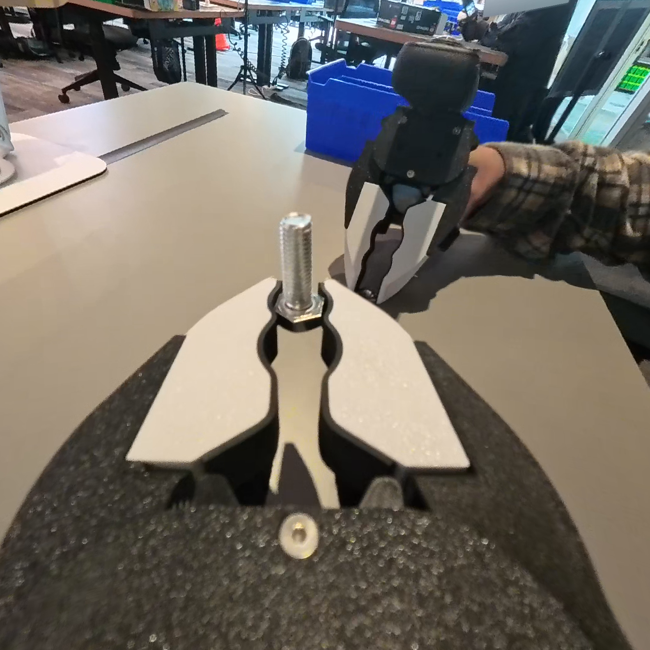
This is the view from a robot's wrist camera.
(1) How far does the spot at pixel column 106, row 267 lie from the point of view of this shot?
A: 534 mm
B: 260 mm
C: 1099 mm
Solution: B
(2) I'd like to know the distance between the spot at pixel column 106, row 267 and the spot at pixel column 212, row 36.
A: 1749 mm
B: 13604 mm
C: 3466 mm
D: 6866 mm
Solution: C
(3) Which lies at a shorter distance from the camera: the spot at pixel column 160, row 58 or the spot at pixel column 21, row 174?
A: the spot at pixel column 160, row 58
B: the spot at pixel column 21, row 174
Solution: B
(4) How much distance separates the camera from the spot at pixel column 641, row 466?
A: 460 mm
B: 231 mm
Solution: B
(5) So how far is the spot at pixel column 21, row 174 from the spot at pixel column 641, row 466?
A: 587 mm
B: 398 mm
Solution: A
